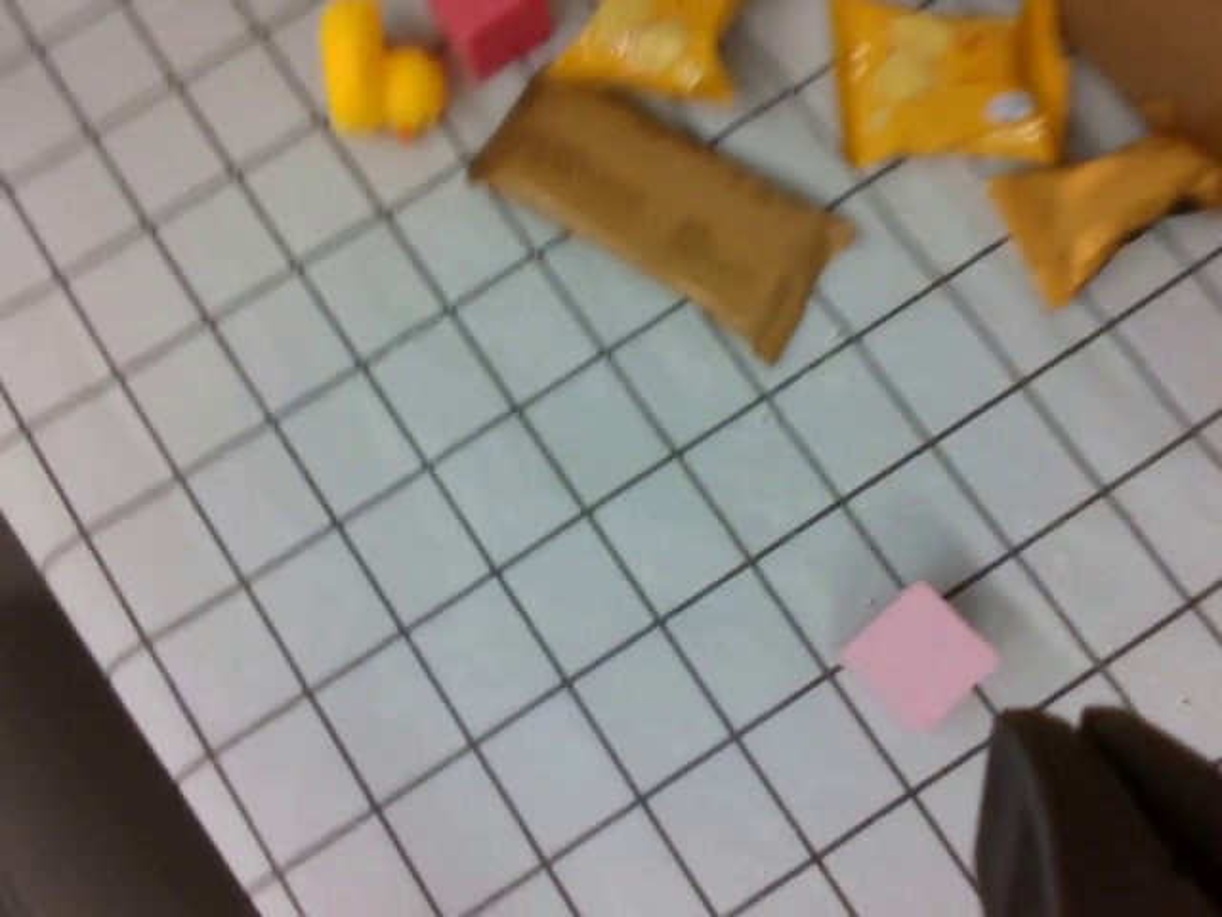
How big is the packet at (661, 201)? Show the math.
Physical size ≈ 13.5 cm
Opposite edges: (513, 109), (808, 293)
Size in pixels = √((808 − 513)² + (293 − 109)²) = 348 px
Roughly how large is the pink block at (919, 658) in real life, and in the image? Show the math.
Physical size ≈ 3.7 cm
Opposite edges: (878, 617), (959, 698)
Size in pixels = √((959 − 878)² + (698 − 617)²) = 115 px
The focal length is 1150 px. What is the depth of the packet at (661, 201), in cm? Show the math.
Depth = focal length × physical size / size in pixels = 1150 × 13.5 / 348 = 44.6 cm
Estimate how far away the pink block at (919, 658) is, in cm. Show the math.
Depth = focal length × physical size / size in pixels = 1150 × 3.7 / 115 = 37.0 cm
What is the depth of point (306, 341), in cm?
44.7
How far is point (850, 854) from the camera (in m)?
0.408
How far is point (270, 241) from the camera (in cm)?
45.5
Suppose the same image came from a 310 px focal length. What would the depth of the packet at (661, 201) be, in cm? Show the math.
Depth = focal length × physical size / size in pixels = 310 × 13.5 / 348 = 12.0 cm
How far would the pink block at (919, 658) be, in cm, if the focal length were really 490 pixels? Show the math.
Depth = focal length × physical size / size in pixels = 490 × 3.7 / 115 = 15.8 cm
